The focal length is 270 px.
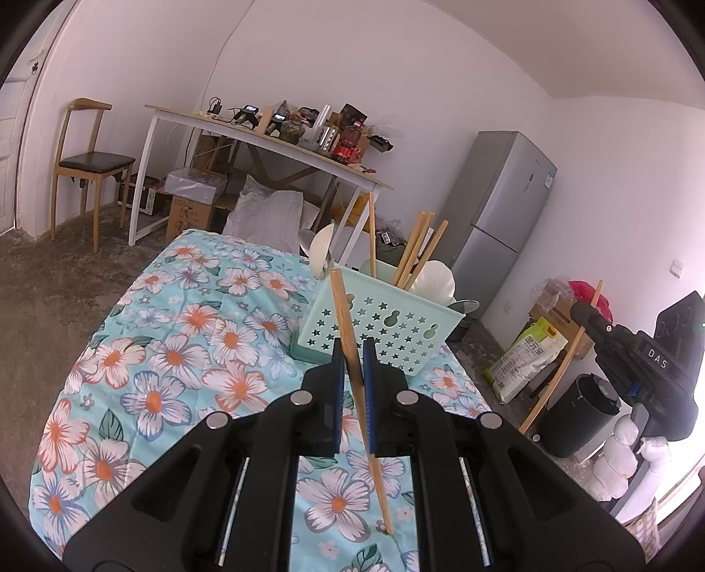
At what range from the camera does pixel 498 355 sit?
6.078 ft

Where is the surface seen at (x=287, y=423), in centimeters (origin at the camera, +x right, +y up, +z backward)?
(-1.8, -4.0, -6.6)

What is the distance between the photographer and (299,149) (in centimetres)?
94.8

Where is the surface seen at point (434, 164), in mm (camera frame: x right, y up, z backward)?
(727, 1044, -2222)

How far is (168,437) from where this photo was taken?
0.150 meters

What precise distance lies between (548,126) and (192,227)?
3322 millimetres

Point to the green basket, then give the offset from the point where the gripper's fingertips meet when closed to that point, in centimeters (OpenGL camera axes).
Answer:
(375, 326), offset (2.5, -2.0, -18.5)

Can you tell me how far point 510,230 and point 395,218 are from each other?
1.022 meters

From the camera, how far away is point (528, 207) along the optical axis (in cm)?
184.7

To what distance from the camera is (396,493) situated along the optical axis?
19.7 centimetres

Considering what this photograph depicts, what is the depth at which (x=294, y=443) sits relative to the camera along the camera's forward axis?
0.204 feet

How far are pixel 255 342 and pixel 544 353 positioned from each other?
154.6 cm

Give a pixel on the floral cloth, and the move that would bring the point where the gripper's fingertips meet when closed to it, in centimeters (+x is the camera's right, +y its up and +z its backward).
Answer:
(176, 335), offset (-18.7, -2.4, -10.8)

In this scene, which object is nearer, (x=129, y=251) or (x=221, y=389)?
(x=221, y=389)

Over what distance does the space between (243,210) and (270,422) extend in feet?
4.811

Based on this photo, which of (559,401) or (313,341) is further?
(559,401)

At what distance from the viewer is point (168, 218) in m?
1.405

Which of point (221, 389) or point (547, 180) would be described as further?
point (547, 180)

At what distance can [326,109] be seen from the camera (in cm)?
132.9
